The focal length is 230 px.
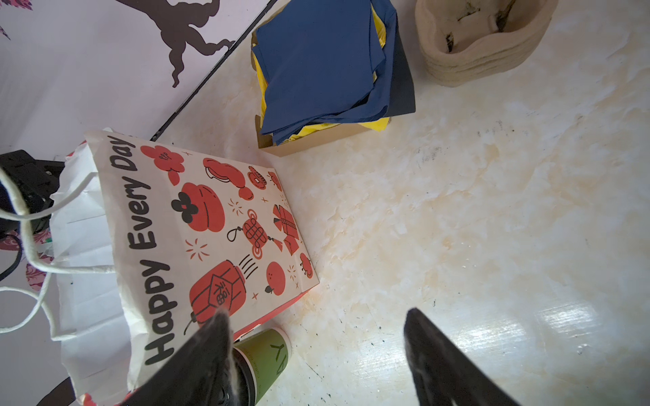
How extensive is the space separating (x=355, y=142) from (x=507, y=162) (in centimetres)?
18.8

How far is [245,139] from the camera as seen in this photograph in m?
0.47

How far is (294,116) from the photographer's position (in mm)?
344

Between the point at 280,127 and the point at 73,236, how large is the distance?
273 millimetres

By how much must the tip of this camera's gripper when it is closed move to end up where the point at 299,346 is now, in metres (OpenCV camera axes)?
(-0.026, 0.189, 0.285)

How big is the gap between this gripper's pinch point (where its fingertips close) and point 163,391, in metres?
0.05

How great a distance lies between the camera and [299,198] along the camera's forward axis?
0.40m

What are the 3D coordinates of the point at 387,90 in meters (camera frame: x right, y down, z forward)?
(0.076, -0.102, 0.242)

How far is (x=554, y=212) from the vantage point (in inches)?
9.47

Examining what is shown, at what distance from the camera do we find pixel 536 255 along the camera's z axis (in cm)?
24.5

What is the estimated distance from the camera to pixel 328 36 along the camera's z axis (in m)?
0.33

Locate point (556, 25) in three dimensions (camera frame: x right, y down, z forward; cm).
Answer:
(26.4, -17.2, 25.0)

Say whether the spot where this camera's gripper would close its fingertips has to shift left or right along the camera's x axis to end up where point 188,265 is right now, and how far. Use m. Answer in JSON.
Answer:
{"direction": "left", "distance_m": 0.108}

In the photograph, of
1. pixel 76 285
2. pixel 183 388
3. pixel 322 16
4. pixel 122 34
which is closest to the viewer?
pixel 183 388

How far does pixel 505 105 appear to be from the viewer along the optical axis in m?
0.27

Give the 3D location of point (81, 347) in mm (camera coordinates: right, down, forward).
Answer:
(-221, 138, 215)

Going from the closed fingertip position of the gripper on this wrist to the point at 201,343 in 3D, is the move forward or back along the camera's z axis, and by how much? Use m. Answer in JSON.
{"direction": "back", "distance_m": 0.018}

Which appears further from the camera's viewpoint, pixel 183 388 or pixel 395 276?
pixel 395 276

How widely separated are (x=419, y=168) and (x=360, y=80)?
0.438 feet

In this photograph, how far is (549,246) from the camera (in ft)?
0.79

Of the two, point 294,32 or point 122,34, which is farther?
point 122,34

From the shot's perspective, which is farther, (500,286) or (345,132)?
(345,132)

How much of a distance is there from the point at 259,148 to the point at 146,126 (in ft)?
1.65

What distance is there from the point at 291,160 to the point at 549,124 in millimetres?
341

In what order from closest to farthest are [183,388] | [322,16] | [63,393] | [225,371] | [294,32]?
[183,388] < [225,371] < [322,16] < [294,32] < [63,393]

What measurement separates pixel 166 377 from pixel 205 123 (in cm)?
57.0

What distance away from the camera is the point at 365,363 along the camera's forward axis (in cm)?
32.5
